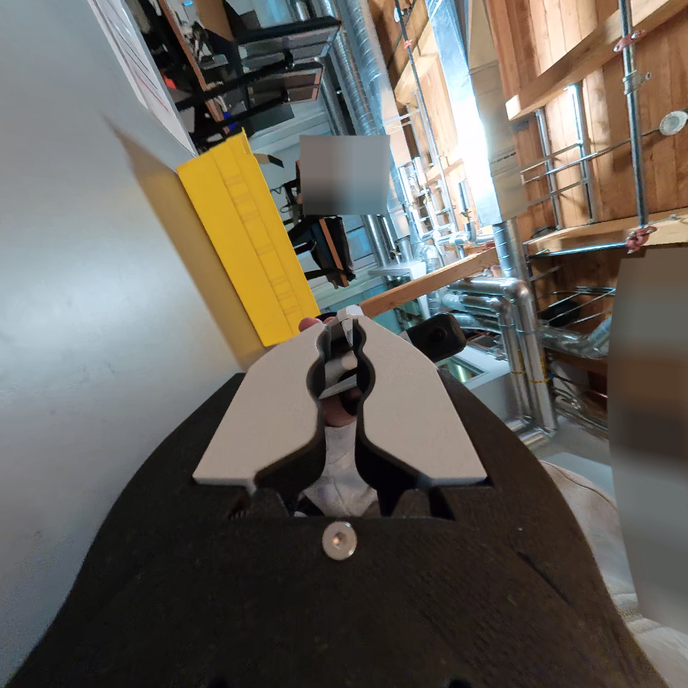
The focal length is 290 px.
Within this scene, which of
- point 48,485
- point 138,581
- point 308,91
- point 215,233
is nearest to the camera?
point 138,581

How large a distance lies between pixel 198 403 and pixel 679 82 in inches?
125.51

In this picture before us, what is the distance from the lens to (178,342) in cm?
20.9

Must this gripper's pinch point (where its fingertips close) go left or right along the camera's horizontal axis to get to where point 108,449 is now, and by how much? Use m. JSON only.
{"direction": "left", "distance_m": 0.095}

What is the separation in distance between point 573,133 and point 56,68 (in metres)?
3.533

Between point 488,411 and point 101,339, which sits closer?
point 488,411

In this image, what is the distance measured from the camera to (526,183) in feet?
9.756

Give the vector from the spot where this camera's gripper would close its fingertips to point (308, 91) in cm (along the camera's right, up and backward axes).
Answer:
(-15.5, 111.0, -113.6)

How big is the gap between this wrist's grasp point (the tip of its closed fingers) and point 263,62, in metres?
1.265

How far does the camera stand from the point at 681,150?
1.923 m

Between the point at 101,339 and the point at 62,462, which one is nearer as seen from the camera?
the point at 62,462

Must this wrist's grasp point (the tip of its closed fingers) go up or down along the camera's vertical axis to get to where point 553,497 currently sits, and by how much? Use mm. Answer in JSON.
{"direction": "down", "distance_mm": 41}

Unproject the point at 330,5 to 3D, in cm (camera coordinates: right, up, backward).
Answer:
(-20.2, 495.3, -421.9)

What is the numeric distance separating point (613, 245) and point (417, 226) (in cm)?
285.3

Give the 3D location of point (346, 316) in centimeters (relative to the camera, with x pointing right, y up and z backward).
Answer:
(0.2, 1.8, -18.6)

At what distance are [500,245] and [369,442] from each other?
3179 millimetres

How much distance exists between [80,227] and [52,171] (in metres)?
0.032

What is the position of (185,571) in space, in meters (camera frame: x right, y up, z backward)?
(-0.025, -0.037, -0.047)

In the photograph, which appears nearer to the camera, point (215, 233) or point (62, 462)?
point (62, 462)

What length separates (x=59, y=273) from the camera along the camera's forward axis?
0.131 metres

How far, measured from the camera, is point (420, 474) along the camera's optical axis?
6.4 centimetres

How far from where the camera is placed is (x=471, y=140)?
8.132 ft

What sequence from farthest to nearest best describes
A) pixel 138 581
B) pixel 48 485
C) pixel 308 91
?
pixel 308 91 → pixel 48 485 → pixel 138 581

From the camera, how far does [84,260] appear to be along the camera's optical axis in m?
0.149

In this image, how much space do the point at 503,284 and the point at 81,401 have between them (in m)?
3.006

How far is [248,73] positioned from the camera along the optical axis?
3.112 ft

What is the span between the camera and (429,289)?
123.63 inches
